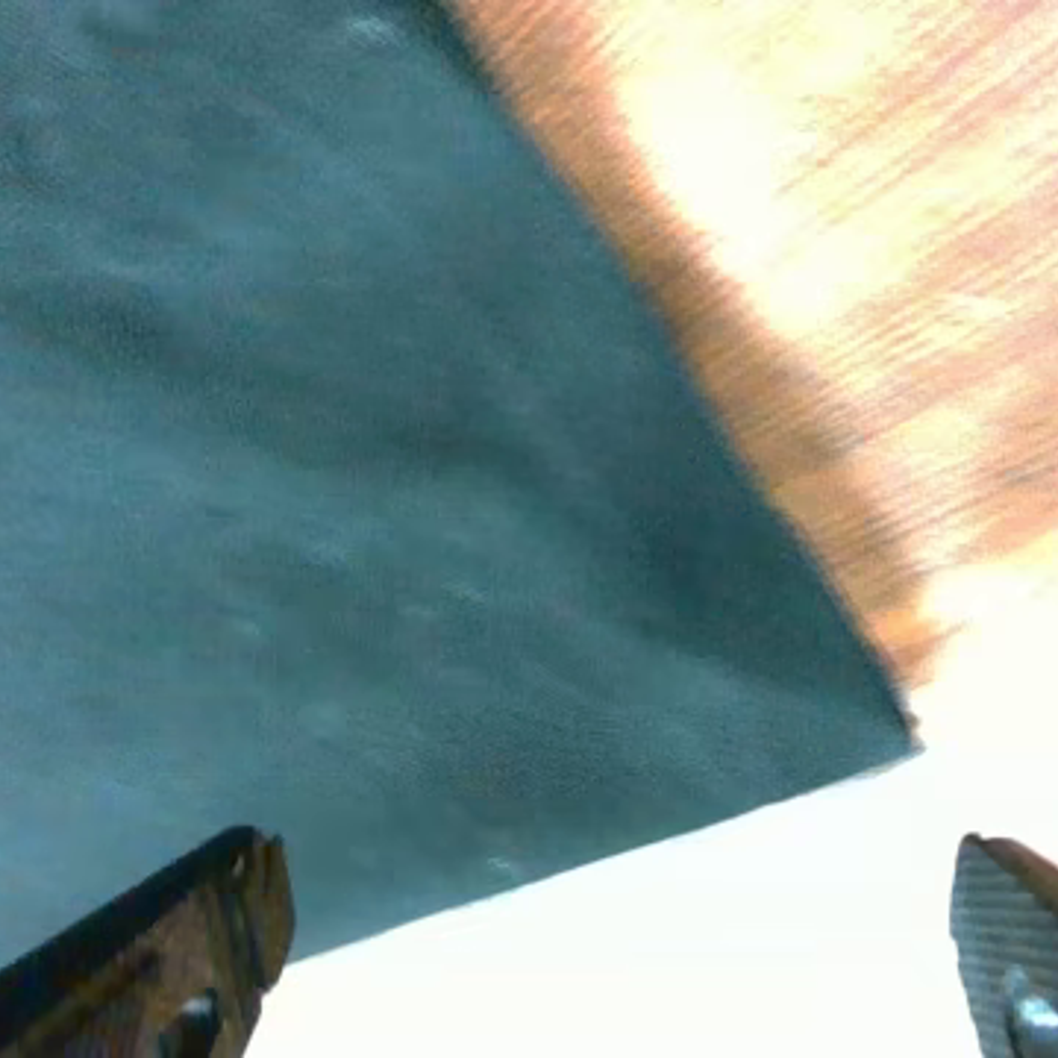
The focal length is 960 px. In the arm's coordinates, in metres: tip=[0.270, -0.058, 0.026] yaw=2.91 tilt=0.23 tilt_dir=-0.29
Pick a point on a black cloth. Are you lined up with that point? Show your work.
Black cloth: at (233, 518)
Where the gripper would land: (684, 675)
Offset right in the image ≈ -0.066 m
Offset up in the image ≈ 0.016 m
Image right, in the arm's axes = (cos(yaw), sin(yaw)) = (cos(2.91), sin(2.91)) = (-0.973, 0.230)
Image up, in the arm's axes = (-sin(yaw), cos(yaw)) = (-0.230, -0.973)
Move = offset right * image right + offset up * image up = -0.066 * (-0.973, 0.230) + 0.016 * (-0.230, -0.973) = (0.061, -0.031) m
Target = tip + move = (0.270, -0.058) + (0.061, -0.031) = (0.331, -0.089) m
Length of the move = sqrt(0.061^2 + (-0.031)^2) = 0.068 m
Lined up (within 0.02 m)? 0.068 >= 0.02, so no
